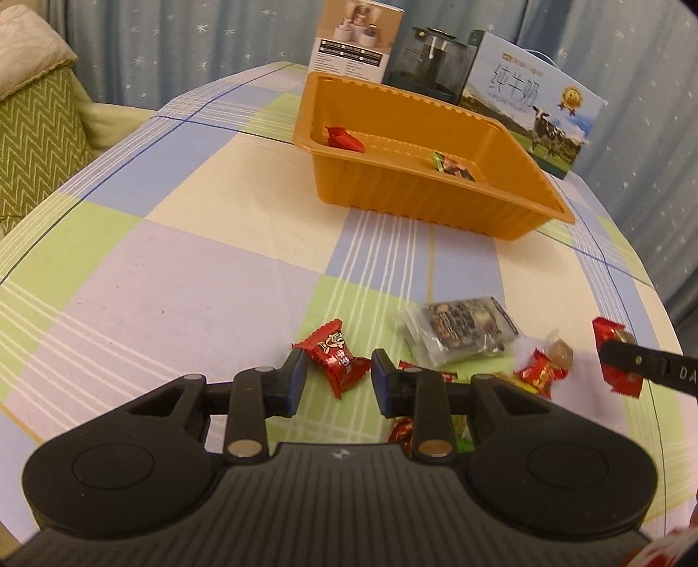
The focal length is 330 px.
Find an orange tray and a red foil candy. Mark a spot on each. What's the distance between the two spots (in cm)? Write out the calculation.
Orange tray: pixel (510, 197), depth ≈ 24.0 cm
Red foil candy: pixel (326, 345), depth ≈ 16.5 cm
Difference across the image ≈ 18.0 cm
Depth difference = 24.0 - 16.5 = 7.5 cm
Total distance = √(difference across the image² + depth difference²) = √(18.0² + 7.5²) = 19.5 cm
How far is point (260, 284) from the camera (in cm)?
20.5
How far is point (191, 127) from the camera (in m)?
0.33
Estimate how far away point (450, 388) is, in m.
0.09
